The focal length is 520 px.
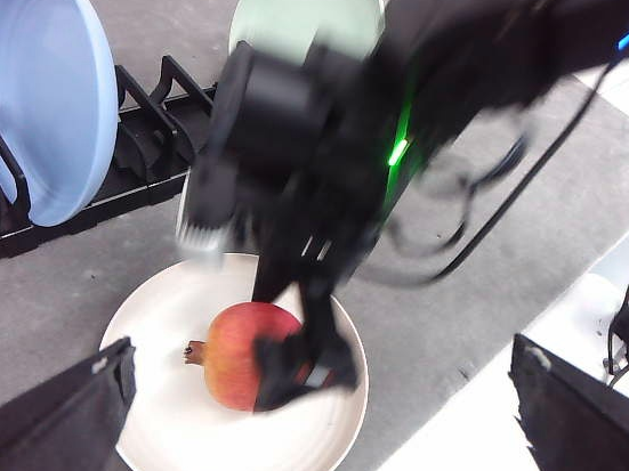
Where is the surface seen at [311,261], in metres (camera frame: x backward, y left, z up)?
(-0.289, 0.002, -0.015)

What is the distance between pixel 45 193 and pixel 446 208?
0.417m

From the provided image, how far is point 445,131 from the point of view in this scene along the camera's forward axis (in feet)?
0.805

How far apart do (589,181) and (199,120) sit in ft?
1.747

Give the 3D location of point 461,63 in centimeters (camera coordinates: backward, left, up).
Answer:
(-21.8, -6.2, 7.3)

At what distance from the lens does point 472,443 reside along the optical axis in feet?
1.432

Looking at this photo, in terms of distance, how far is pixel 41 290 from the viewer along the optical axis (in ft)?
1.393

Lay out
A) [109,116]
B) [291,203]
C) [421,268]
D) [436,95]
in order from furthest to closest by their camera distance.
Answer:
[421,268]
[109,116]
[291,203]
[436,95]

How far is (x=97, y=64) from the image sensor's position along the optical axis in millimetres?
349

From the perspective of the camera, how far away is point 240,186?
0.844 ft

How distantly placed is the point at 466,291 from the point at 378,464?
207mm

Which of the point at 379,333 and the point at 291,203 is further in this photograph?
the point at 379,333

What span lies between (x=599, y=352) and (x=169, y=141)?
472 millimetres

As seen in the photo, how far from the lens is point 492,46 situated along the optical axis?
215mm

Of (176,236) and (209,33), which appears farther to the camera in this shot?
(209,33)

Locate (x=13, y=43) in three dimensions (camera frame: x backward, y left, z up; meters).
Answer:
(-0.450, 0.259, 0.165)

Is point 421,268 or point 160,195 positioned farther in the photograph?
point 421,268

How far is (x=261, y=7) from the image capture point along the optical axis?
59.7 cm

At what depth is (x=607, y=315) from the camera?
1.842ft

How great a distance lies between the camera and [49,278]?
432mm

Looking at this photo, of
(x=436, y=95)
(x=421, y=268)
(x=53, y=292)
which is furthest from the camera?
(x=421, y=268)

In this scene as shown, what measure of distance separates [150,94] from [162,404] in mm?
367

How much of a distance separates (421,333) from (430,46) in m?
0.333
